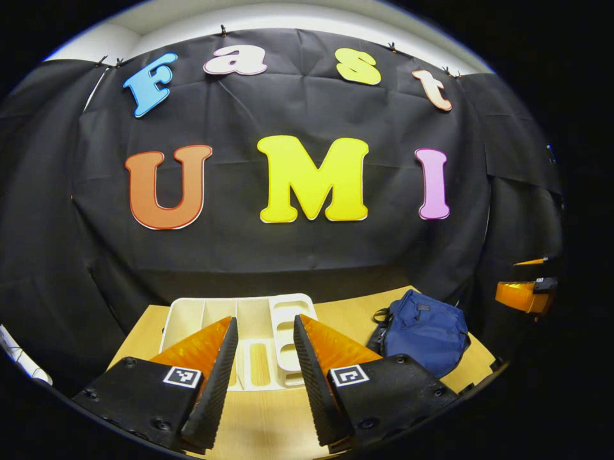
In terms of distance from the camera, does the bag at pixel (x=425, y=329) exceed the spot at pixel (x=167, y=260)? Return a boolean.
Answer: false
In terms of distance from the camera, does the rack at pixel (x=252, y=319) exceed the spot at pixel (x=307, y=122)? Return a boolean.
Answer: false
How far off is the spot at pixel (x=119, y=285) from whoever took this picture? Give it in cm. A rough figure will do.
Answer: 49 centimetres
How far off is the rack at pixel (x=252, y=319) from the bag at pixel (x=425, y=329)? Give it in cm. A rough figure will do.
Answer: 46 centimetres
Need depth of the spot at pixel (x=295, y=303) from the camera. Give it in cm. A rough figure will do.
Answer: 43 centimetres
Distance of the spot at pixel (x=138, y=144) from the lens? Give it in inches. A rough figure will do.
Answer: 17 inches
